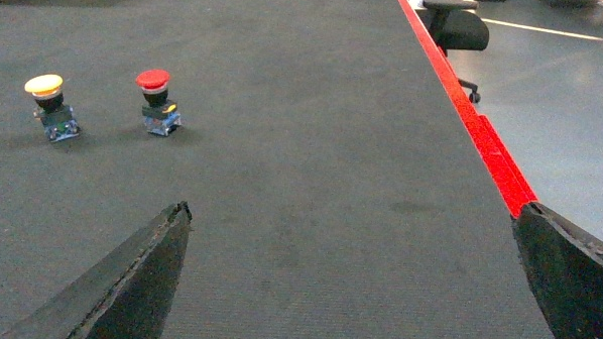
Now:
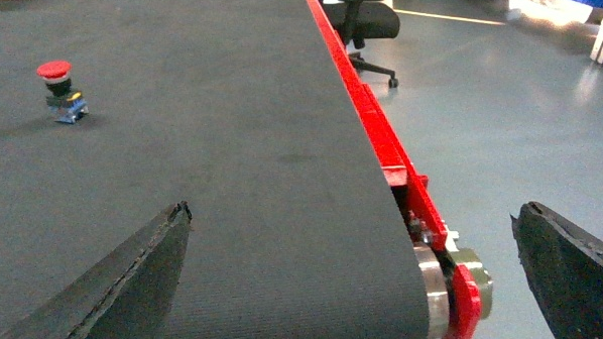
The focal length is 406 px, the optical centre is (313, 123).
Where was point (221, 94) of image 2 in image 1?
[319, 115]
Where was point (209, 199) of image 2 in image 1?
[314, 250]
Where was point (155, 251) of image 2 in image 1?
on the gripper
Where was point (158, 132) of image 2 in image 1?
[254, 156]
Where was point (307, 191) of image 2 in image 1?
[430, 254]
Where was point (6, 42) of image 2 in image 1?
[105, 40]
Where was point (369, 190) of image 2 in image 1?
[507, 263]
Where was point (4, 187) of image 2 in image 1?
[97, 206]
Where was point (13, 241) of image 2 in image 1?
hidden
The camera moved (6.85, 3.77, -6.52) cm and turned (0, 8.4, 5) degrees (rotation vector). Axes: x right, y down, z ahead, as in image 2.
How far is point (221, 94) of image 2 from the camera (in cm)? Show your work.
In image 1: (319, 115)
Lens distortion: small
Corrected for the turn = (319, 115) rotated by (0, -8.4, -5) degrees = (259, 117)
Shift in x = 259 - 221 = 38 px
Pixels from centre = 259 - 313 = -54 px
Depth = (focal length * move right - pixels from centre * move ahead) / shift = (406 * 6.85 - (-54) * (-6.52)) / 38 = (2781.1 - 352.08) / 38 = 2429.02 / 38 = 63.9 cm
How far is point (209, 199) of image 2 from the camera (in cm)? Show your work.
In image 1: (314, 250)
Lens distortion: small
Corrected for the turn = (314, 250) rotated by (0, -8.4, -5) degrees = (265, 253)
Shift in x = 265 - 209 = 56 px
Pixels from centre = 265 - 313 = -48 px
Depth = (focal length * move right - pixels from centre * move ahead) / shift = (406 * 6.85 - (-48) * (-6.52)) / 56 = (2781.1 - 312.96) / 56 = 2468.14 / 56 = 44.1 cm
